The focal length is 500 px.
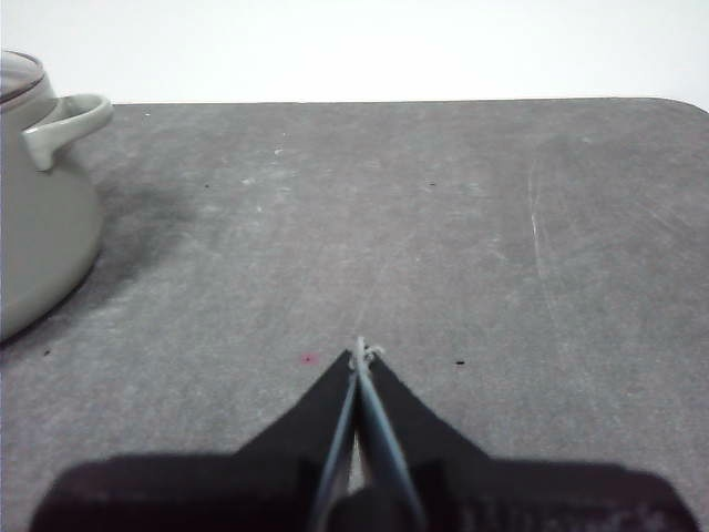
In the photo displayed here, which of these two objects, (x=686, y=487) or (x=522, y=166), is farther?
(x=522, y=166)

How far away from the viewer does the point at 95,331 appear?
31.7 cm

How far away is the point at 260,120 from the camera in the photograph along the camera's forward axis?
0.66 meters

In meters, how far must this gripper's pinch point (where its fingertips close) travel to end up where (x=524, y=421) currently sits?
0.16

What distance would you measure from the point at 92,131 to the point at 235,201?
173 mm

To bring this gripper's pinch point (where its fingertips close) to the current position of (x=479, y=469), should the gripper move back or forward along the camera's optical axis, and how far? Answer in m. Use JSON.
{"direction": "back", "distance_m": 0.066}

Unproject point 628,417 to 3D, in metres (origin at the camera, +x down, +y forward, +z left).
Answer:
(0.078, 0.256, -0.135)

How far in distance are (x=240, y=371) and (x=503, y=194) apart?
30.0 centimetres

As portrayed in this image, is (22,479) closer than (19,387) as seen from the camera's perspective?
Yes

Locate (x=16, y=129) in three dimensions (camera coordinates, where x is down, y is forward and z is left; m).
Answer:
(-0.074, 0.274, 0.191)

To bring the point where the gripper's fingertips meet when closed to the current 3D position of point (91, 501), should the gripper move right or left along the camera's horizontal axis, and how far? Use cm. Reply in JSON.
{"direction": "left", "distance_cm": 2.9}

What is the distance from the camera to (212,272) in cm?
37.1

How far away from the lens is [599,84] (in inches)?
27.35

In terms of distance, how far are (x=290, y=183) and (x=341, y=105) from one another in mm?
259

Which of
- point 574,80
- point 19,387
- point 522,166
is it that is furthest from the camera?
point 574,80

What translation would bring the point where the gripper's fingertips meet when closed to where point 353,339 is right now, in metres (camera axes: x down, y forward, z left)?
(0.017, 0.185, 0.007)

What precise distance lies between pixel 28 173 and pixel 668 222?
46.3 centimetres

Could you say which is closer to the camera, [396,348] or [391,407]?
[391,407]

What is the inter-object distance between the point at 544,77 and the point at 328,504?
72.3 cm

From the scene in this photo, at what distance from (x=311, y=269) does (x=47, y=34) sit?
0.59 metres

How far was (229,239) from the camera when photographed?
16.08 inches

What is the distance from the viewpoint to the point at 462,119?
25.67 inches

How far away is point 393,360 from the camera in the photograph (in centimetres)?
29.3

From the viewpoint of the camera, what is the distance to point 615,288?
34.5 cm

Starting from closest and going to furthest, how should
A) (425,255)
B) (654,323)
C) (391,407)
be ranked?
(391,407), (654,323), (425,255)

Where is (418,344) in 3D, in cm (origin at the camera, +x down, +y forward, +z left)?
(4.9, 30.4, -3.3)

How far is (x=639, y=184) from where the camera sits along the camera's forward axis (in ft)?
1.56
